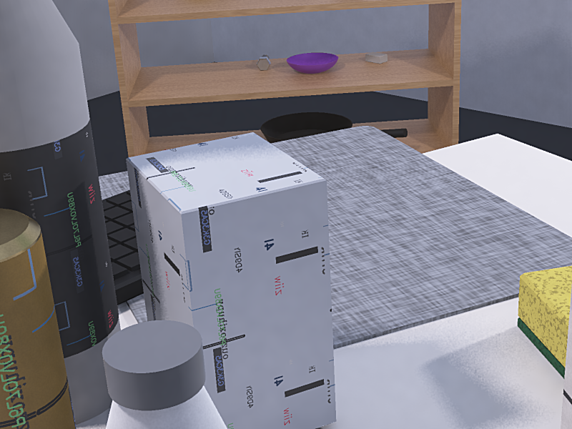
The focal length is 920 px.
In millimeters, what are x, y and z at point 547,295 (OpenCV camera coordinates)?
(141, 44, 495)

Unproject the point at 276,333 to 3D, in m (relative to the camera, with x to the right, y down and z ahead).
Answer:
(-0.004, 0.055, 0.420)

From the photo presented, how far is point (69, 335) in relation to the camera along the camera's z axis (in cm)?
45.1

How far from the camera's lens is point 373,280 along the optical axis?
590 mm

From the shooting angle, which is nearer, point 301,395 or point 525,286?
point 301,395

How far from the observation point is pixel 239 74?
2.317 meters

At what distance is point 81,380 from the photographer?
46.3 centimetres

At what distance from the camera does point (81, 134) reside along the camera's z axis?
43.2 centimetres

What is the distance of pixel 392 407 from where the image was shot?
0.468 metres

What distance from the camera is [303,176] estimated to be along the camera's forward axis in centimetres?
40.7

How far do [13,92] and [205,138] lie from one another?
82.19 inches

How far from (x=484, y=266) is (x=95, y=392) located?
26.8 centimetres

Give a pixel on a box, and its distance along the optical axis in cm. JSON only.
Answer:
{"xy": [242, 274], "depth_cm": 40.1}

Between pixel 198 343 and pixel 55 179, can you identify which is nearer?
pixel 198 343

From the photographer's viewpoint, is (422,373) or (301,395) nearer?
(301,395)

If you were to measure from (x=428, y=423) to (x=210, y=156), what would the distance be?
17.0 centimetres

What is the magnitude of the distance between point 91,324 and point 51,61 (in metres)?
0.134

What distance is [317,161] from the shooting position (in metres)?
0.798
